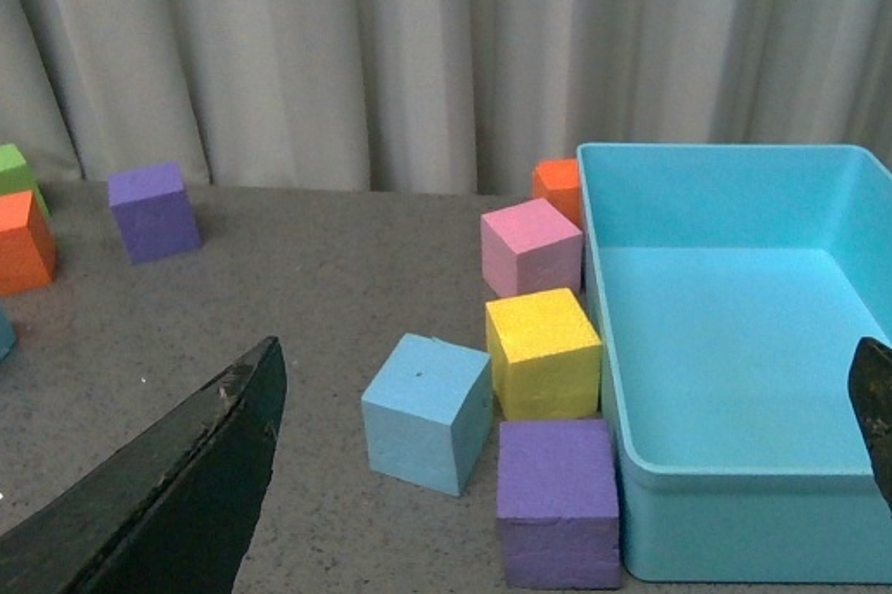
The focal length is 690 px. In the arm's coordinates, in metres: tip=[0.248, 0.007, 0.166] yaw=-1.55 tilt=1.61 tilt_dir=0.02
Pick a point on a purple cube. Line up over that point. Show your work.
Purple cube: at (555, 468)
Spot straight below the gripper: below the picture
Error right in the picture ≈ 0.014 m
Error up in the picture ≈ 0.163 m
Picture right, in the arm's axes = (cos(yaw), sin(yaw)) = (cos(-1.55), sin(-1.55)) = (0.021, -1.000)
Picture up, in the arm's axes = (-sin(yaw), cos(yaw)) = (1.000, 0.021)
Move = error right · picture right + error up · picture up = 0.014 · (0.021, -1.000) + 0.163 · (1.000, 0.021) = (0.163, -0.011) m
Target = tip + move = (0.248, 0.007) + (0.163, -0.011) = (0.411, -0.004) m
Length of the move = √(0.163² + (-0.011)²) = 0.163 m
Lined up already (within 0.02 m)? 0.163 ≥ 0.02, so no
